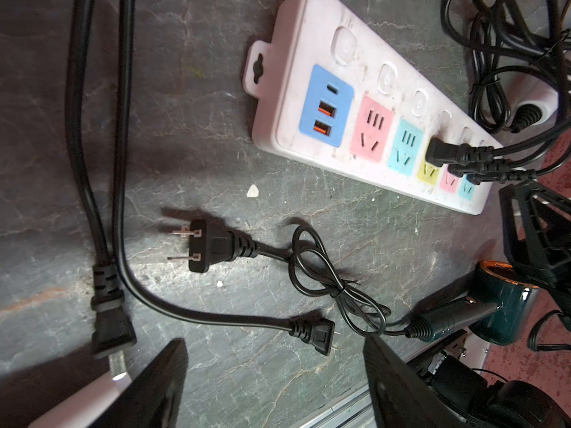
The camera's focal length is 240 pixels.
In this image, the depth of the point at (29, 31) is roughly 0.09 metres.
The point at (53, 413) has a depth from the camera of 0.11 metres.
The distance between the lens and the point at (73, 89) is 0.09 metres.
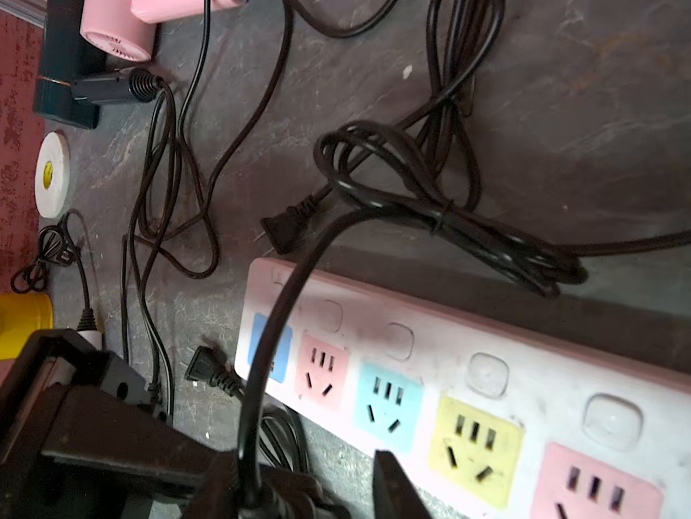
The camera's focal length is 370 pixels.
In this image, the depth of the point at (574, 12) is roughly 0.18 metres.
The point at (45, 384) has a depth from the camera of 0.12 metres.
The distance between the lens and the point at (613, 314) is 0.17 metres.
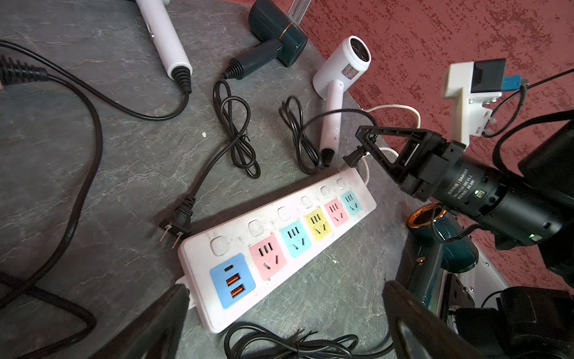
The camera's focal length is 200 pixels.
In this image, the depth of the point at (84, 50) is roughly 0.24 metres.
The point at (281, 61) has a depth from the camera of 0.45 metres.
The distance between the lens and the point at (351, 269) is 0.30 metres.
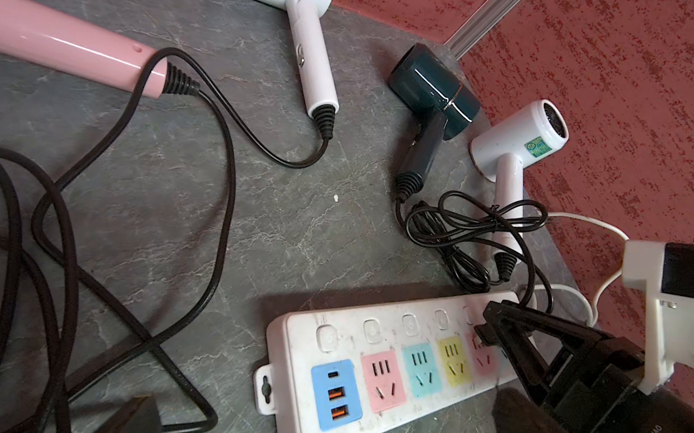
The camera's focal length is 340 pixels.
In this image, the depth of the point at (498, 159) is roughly 0.52 metres.
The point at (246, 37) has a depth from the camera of 0.35 metres.
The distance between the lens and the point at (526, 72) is 0.68 metres.
